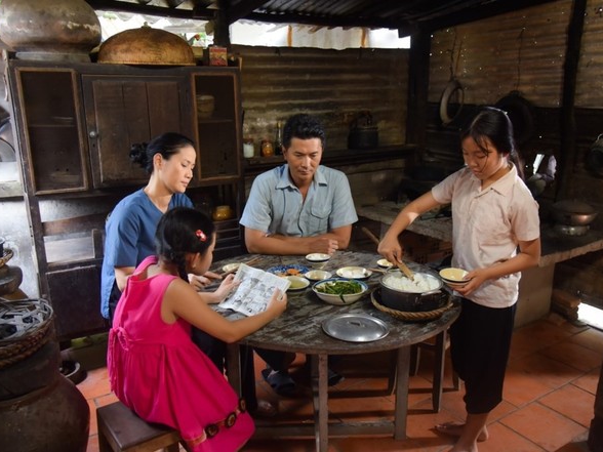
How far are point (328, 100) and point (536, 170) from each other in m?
2.75

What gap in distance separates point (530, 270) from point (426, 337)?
304 cm

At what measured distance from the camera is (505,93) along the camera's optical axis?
5.75 metres

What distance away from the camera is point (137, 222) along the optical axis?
3.19 m

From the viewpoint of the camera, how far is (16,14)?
3777 mm

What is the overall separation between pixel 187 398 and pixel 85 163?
2660mm

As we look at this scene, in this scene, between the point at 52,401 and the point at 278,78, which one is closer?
the point at 52,401

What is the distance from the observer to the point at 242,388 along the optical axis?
11.6ft

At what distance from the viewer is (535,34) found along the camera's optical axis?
17.4ft

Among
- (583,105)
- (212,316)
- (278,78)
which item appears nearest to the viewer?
(212,316)

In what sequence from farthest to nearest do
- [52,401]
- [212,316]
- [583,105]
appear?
[583,105]
[52,401]
[212,316]

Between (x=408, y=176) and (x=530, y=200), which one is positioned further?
(x=408, y=176)

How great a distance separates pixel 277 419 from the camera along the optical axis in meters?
3.60

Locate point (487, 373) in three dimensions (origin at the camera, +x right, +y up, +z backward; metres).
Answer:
(1.10, -0.87, -2.87)

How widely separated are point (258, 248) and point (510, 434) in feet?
7.28

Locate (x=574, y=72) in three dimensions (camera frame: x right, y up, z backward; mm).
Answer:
(2805, 1579, -4973)

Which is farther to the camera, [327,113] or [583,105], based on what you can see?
[327,113]

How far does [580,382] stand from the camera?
4.11 m

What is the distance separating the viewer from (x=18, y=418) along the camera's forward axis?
8.72 feet

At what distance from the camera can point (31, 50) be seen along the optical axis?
3984 millimetres

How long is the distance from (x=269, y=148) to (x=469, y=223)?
11.2 feet

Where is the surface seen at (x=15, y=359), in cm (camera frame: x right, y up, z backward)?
(-153, -71, -265)

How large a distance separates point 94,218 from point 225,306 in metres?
2.84
